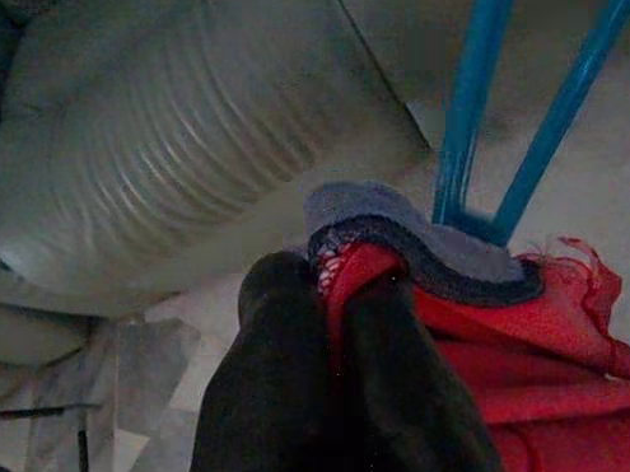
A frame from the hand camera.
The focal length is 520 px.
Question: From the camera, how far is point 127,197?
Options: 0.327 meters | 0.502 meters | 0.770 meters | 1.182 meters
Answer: 0.502 meters

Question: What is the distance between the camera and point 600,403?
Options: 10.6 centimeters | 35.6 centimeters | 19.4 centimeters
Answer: 10.6 centimeters

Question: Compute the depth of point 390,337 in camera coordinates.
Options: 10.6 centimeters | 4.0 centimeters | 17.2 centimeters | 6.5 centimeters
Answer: 6.5 centimeters

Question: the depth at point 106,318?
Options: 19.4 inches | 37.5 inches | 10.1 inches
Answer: 37.5 inches

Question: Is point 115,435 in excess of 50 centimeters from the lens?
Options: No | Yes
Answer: Yes

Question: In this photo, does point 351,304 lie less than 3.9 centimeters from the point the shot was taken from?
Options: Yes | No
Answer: No

